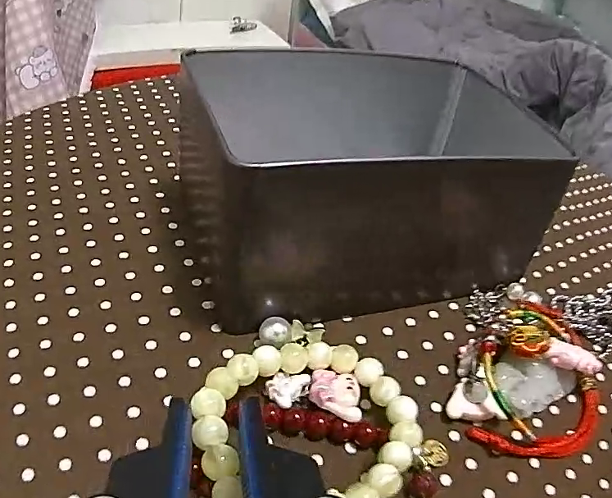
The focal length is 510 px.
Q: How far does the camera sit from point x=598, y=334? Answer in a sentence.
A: Point x=598, y=334 sits 20.3 centimeters from the camera.
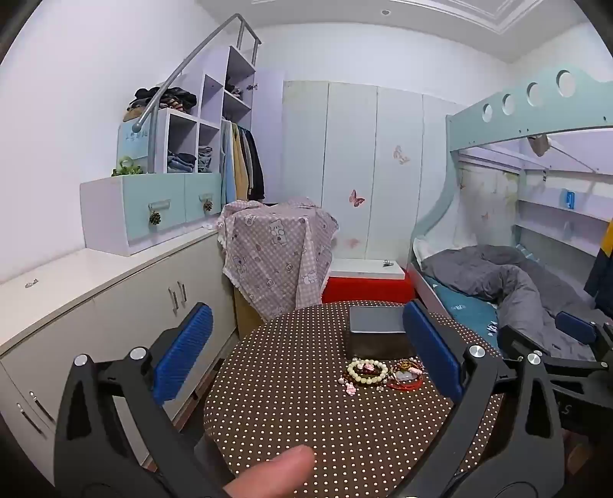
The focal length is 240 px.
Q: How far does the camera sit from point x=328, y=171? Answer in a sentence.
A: Point x=328, y=171 sits 179.6 centimeters from the camera.
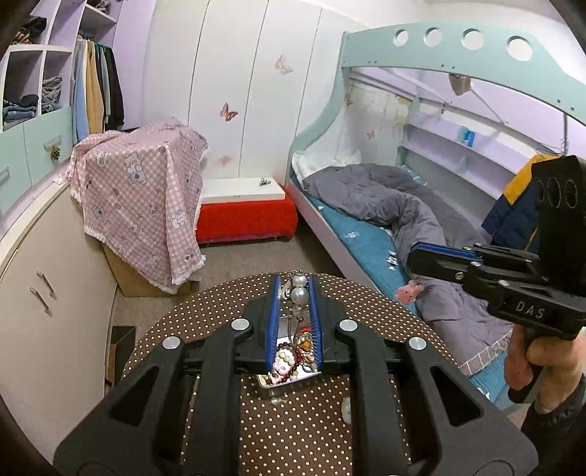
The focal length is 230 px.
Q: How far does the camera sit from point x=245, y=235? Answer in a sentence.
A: Point x=245, y=235 sits 152.9 centimeters from the camera.
